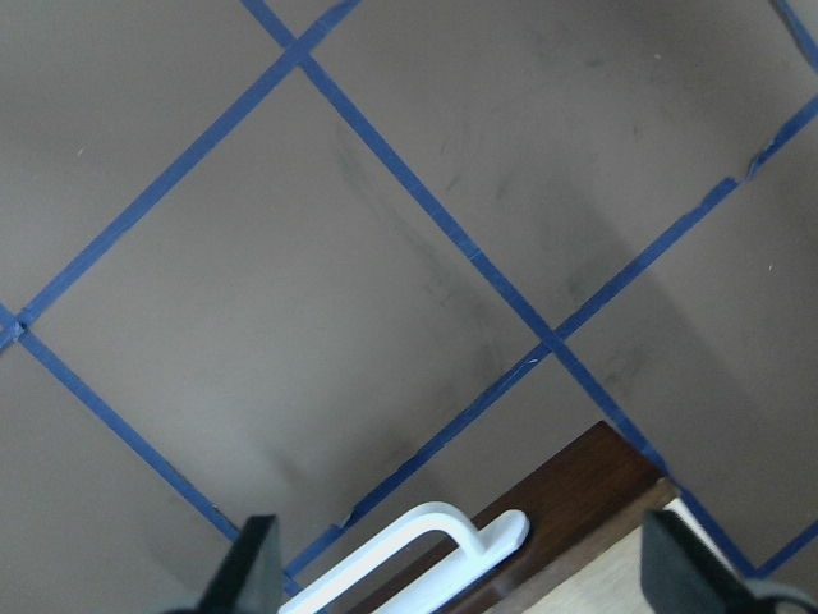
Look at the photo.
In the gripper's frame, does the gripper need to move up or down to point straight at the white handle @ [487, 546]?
down
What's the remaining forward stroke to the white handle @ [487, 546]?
87mm
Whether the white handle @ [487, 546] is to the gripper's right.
yes
